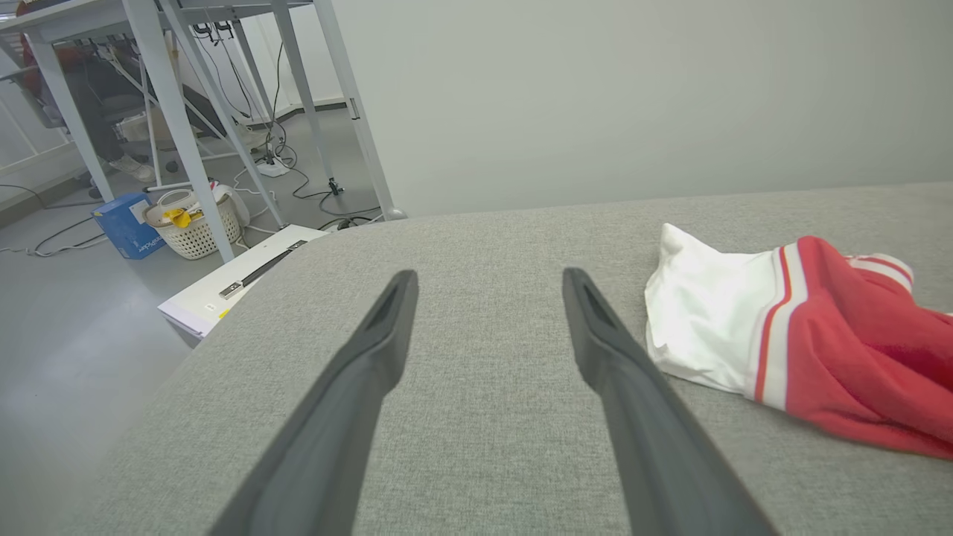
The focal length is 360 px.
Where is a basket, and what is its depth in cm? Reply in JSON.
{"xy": [190, 240], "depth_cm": 103.5}
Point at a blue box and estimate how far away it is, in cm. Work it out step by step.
Location: (137, 240)
Endpoints: (116, 199), (146, 255)
Size in the image = √((146 − 116)² + (255 − 199)²) = 64 px
Physical size ≈ 19.2 cm
Distance from the camera = focal length × physical size ÷ size in the image = 360 × 19.2 ÷ 64 = 108.0 cm
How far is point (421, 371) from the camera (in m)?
0.221
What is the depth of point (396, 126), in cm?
57.7
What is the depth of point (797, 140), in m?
0.478
